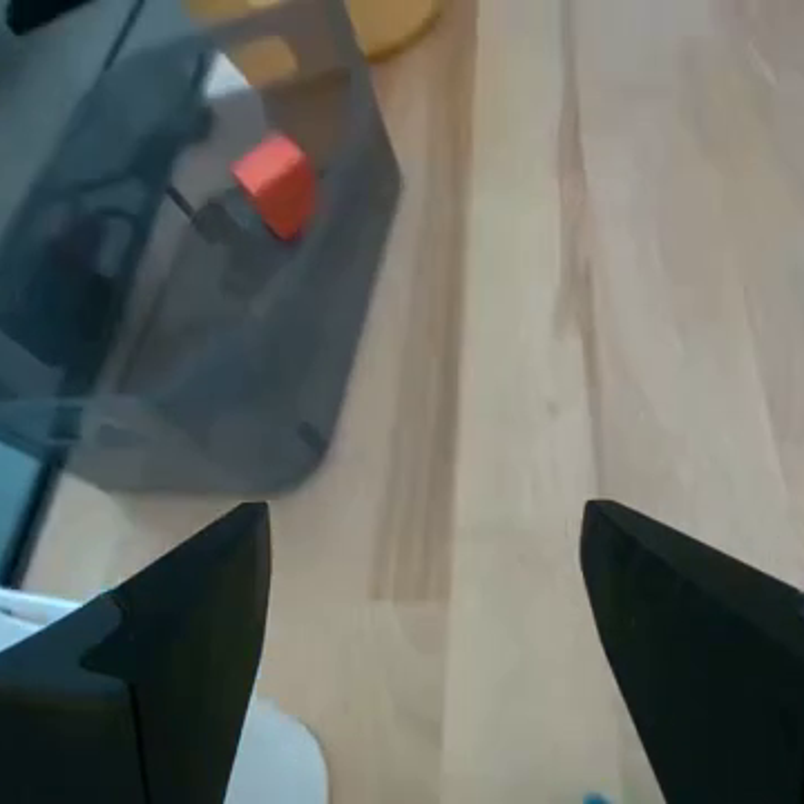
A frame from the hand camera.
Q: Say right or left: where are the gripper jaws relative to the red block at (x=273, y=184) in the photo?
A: Right.
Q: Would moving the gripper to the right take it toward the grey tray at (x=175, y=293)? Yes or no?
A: No.
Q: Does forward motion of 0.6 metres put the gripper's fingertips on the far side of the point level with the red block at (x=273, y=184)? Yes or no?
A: Yes.
